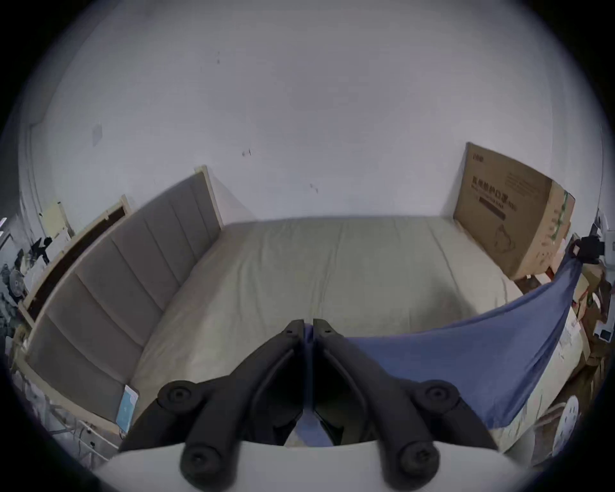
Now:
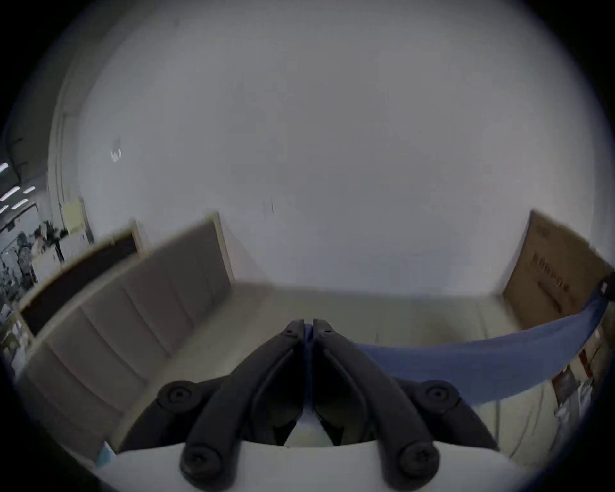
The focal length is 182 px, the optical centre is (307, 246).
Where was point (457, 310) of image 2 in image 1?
[408, 232]
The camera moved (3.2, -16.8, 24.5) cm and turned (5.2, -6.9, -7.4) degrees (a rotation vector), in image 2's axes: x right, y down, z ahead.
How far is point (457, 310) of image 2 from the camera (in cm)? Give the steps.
Match in image 1: (408, 232)
Lens distortion: too large to triangulate
Depth ≈ 50.1 cm
